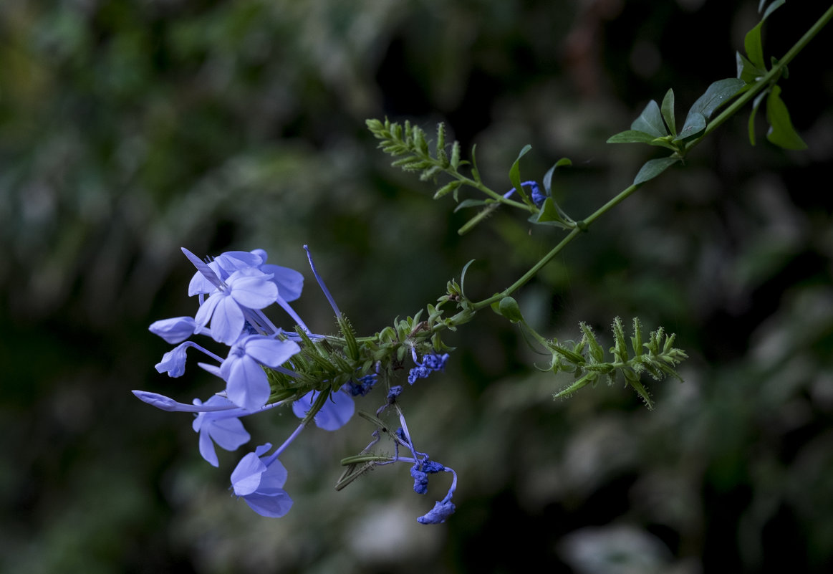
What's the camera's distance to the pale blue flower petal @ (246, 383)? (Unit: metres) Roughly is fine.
0.27m.
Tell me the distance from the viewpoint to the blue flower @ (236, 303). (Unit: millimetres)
287mm.
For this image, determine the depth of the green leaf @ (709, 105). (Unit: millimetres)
315mm.
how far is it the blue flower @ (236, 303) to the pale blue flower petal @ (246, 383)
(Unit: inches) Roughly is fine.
1in.
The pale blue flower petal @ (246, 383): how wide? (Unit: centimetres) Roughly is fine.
1cm.
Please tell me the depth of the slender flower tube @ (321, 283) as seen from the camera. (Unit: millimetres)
313mm.
